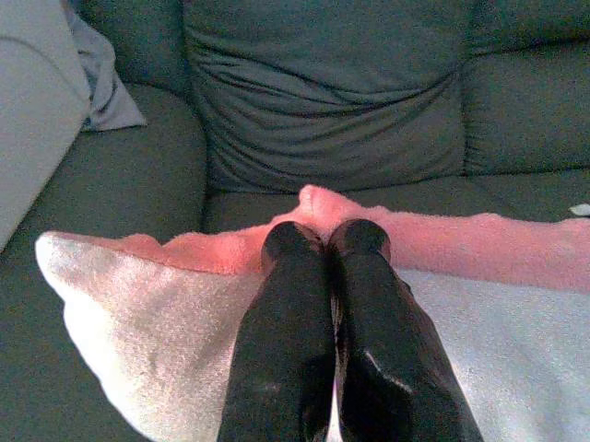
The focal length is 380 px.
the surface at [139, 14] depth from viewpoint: 0.593 meters
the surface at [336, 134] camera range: 0.634 meters
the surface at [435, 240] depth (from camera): 0.111 meters
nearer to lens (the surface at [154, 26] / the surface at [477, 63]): the surface at [154, 26]
